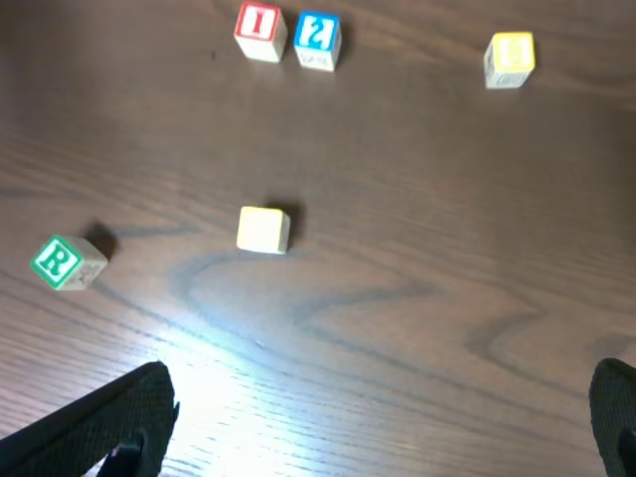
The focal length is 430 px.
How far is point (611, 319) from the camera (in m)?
0.33
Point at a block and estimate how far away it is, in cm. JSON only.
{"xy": [68, 263], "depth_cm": 30.7}
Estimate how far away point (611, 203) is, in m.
0.34
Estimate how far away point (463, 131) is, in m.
0.35
